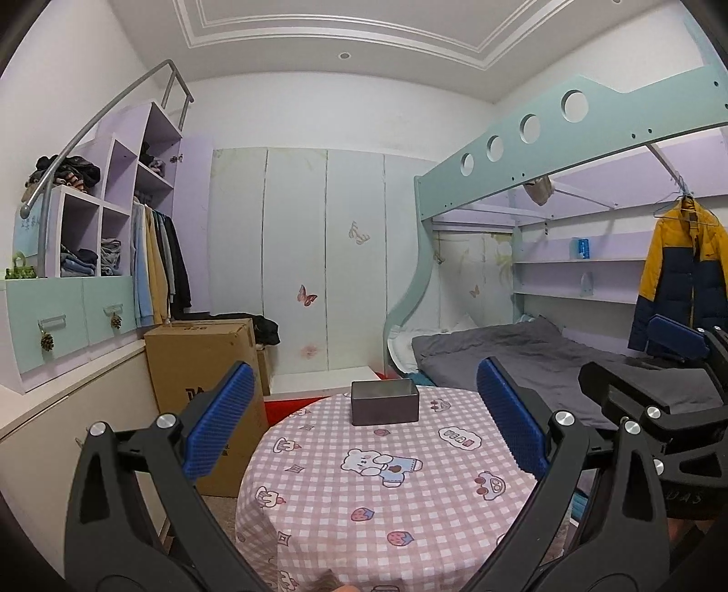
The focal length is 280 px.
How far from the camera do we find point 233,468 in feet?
2.986

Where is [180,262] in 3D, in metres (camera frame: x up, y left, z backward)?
(0.107, 1.034, -1.329)

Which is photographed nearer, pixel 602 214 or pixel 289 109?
pixel 602 214

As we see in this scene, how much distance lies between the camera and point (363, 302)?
1798mm

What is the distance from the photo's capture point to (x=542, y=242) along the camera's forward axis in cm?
181.9

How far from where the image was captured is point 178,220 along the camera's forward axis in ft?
4.544

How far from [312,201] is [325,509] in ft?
5.429

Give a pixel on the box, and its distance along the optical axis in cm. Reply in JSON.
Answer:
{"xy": [385, 402], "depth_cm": 53.4}

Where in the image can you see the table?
(409, 523)

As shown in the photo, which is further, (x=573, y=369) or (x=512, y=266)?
(x=512, y=266)

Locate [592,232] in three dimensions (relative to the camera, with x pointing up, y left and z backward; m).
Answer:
(0.321, -1.474, -1.380)

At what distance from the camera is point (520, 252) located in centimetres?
205.9

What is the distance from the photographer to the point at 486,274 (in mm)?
2019

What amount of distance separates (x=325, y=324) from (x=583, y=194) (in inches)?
65.32

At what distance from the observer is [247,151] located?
5.200ft

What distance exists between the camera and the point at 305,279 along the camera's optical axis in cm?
170.1

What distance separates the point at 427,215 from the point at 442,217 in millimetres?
201

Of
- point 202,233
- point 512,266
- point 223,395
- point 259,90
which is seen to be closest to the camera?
point 223,395

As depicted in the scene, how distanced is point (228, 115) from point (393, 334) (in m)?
1.908
